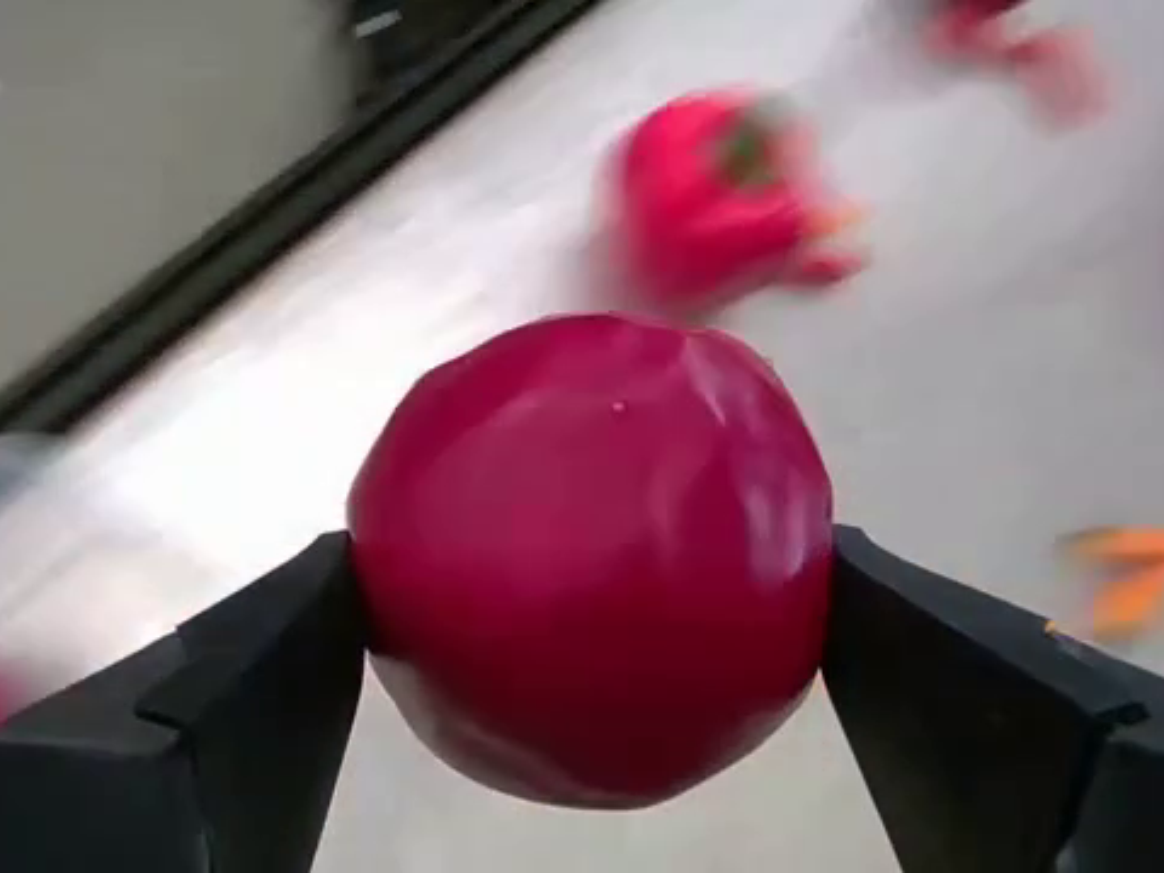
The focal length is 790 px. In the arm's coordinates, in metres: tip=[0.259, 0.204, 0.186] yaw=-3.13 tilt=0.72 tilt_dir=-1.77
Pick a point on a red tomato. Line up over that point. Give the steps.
Red tomato: pixel (590, 556)
Going straight down, the gripper lands at: (590, 581)
Offset right in the image ≈ -0.007 m
Offset up in the image ≈ -0.003 m
Image right, in the arm's axes = (cos(yaw), sin(yaw)) = (cos(-3.13), sin(-3.13)) = (-1.000, -0.012)
Image up, in the arm's axes = (-sin(yaw), cos(yaw)) = (0.012, -1.000)
Move = offset right × image right + offset up × image up = -0.007 × (-1.000, -0.012) + (-0.003) × (0.012, -1.000) = (0.007, 0.003) m
Goal = tip + move = (0.259, 0.204) + (0.007, 0.003) = (0.266, 0.207) m
Distance to move = √(0.007² + 0.003²) = 0.008 m
Lined up to begin with (within 0.02 m)? 0.008 < 0.02, so yes
